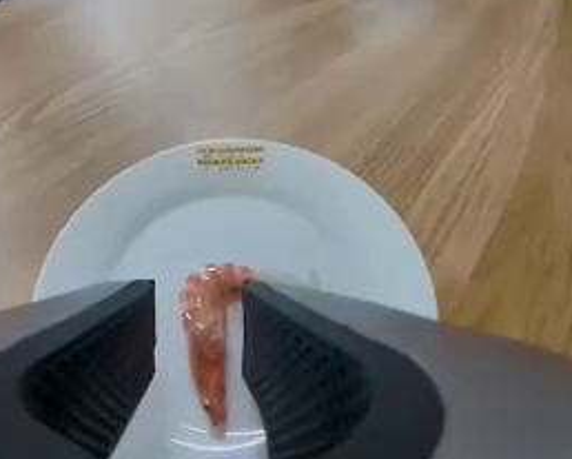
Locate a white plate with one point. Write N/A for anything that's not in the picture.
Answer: (231, 198)
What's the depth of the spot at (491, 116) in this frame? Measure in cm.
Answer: Approx. 20.6 centimeters.
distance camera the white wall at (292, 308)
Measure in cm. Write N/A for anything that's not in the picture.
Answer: N/A
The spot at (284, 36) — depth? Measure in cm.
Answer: Approx. 25.1 centimeters.
